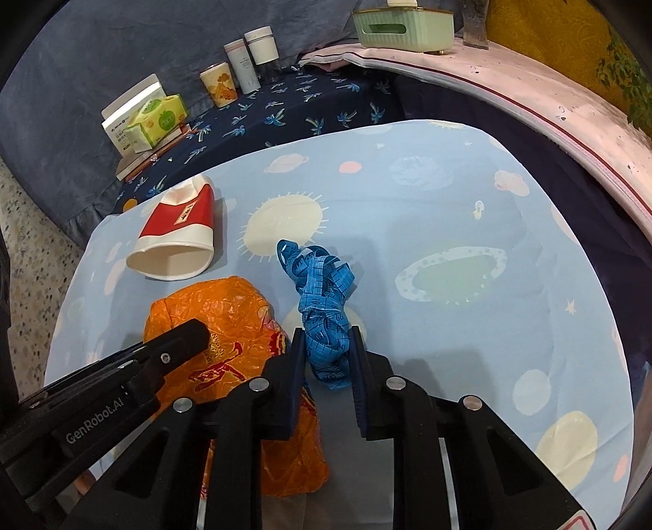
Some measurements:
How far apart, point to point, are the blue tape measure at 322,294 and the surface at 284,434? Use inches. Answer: ~3.0 in
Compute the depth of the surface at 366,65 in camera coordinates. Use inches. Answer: ~15.3 in
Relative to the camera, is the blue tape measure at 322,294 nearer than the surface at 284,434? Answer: no
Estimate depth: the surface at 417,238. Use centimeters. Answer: ~15.1 cm
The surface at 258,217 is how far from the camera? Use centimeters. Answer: ~19.3 cm
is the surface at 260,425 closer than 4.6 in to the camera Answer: yes
